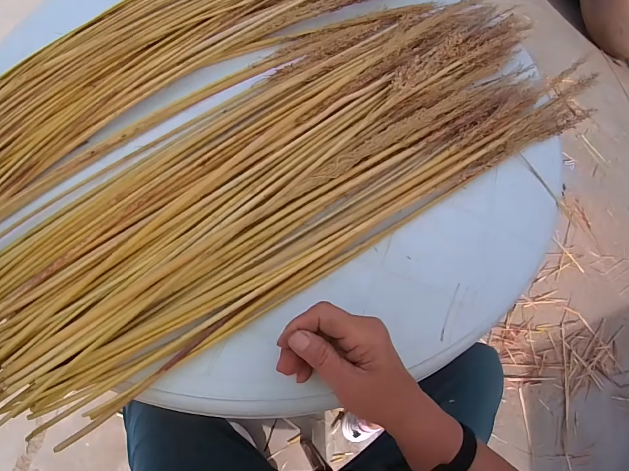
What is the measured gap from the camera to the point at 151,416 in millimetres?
495

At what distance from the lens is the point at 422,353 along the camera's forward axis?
0.346 meters

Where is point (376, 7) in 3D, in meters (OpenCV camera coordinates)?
(0.110, -0.328, 0.522)

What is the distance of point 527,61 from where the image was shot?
51.8 centimetres

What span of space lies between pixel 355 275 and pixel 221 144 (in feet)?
0.596

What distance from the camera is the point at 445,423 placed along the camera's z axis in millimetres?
296

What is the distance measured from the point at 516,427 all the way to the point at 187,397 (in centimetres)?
107.0

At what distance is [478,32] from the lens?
50.0cm

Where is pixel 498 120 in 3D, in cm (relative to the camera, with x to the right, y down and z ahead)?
(22.9, -13.6, 43.9)

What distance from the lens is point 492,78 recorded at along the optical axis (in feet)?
1.613

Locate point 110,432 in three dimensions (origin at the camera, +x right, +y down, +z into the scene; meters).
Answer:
(-0.500, 0.513, 0.854)

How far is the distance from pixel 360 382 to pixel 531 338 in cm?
106.6

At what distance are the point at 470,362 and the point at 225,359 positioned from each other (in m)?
0.415

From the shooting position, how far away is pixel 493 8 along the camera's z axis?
56.7 cm

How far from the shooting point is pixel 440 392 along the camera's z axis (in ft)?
1.765

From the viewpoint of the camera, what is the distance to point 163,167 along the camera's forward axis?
0.380m
